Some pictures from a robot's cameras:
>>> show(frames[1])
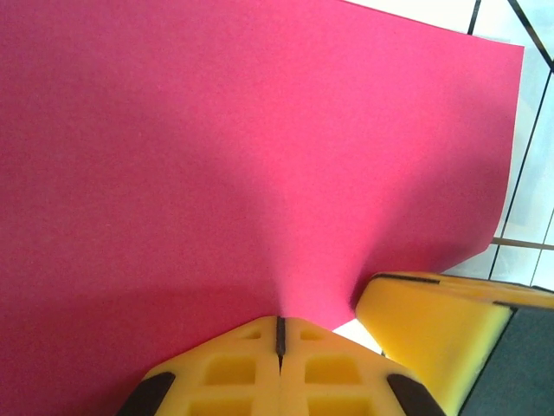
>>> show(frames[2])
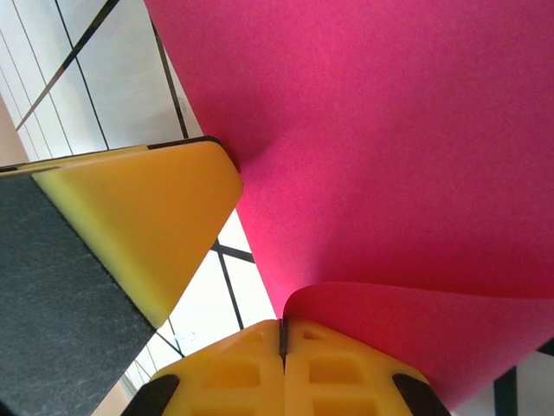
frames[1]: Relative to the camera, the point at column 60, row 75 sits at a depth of 5cm.
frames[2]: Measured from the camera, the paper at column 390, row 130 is 7cm away.
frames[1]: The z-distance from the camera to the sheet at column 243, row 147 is 8cm.
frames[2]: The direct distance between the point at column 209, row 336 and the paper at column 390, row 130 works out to 16cm.
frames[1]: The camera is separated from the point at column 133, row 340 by 7cm.
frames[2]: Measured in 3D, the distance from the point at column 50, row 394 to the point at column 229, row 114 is 8cm.
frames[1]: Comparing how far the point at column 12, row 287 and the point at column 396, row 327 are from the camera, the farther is the point at column 396, row 327.
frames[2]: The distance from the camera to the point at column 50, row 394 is 6cm.
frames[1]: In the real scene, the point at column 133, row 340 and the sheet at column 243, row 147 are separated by 5cm, point to point.
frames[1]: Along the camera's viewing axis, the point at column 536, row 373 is 9cm out.
